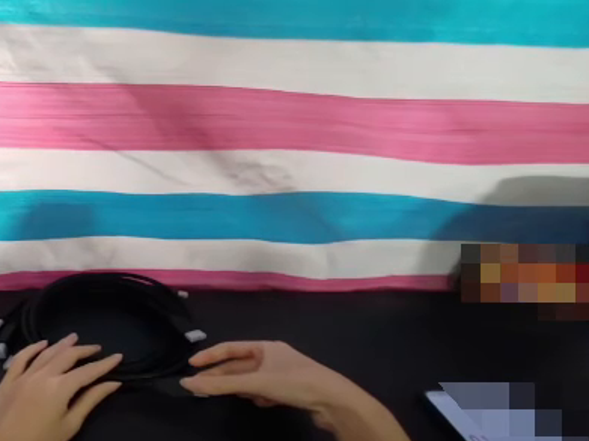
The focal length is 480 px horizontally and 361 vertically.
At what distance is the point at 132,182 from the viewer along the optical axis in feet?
1.360

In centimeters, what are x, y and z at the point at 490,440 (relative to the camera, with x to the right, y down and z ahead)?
(12.5, 20.9, 44.5)

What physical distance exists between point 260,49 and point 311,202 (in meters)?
0.198

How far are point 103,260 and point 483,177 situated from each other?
1.229 feet

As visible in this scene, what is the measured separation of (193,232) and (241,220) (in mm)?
49

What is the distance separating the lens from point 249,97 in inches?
16.86

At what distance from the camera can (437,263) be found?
669mm

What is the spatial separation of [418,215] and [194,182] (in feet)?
0.780

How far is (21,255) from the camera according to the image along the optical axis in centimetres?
43.4

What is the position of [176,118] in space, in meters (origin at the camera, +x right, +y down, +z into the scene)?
(-0.091, -0.116, 0.413)

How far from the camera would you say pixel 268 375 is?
0.381 metres

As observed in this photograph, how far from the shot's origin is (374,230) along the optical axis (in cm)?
57.3

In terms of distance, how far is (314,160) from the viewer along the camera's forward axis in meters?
0.508

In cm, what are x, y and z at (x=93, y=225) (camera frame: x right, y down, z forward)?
(-17.9, 0.7, 43.8)

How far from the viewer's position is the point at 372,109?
1.540 feet

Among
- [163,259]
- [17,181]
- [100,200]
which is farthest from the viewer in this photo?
[163,259]

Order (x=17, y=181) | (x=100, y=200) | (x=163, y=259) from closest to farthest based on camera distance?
(x=17, y=181) → (x=100, y=200) → (x=163, y=259)

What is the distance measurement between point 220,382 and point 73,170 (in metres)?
0.254

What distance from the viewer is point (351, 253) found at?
1.952 ft

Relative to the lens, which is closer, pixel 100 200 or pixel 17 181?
pixel 17 181

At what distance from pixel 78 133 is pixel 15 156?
0.200ft

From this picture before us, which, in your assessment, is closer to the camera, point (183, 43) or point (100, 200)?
point (183, 43)
